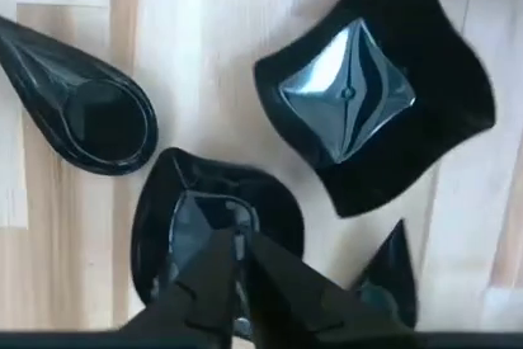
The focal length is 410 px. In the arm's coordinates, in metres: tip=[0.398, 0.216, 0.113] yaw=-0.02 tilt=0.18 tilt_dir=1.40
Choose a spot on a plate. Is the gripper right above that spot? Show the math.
Plate: at (218, 217)
Where the gripper would land: (219, 185)
Offset right in the image ≈ -0.001 m
Offset up in the image ≈ -0.015 m
Image right, in the arm's axes = (cos(yaw), sin(yaw)) = (cos(-0.02), sin(-0.02)) = (1.000, -0.020)
Image up, in the arm's axes = (-sin(yaw), cos(yaw)) = (0.020, 1.000)
Move = offset right × image right + offset up × image up = -0.001 × (1.000, -0.020) + (-0.015) × (0.020, 1.000) = (-0.001, -0.015) m
Target = tip + move = (0.398, 0.216) + (-0.001, -0.015) = (0.397, 0.201) m
Length of the move = √((-0.001)² + (-0.015)²) = 0.015 m
Lined up (within 0.02 m)? 0.015 < 0.02, so yes
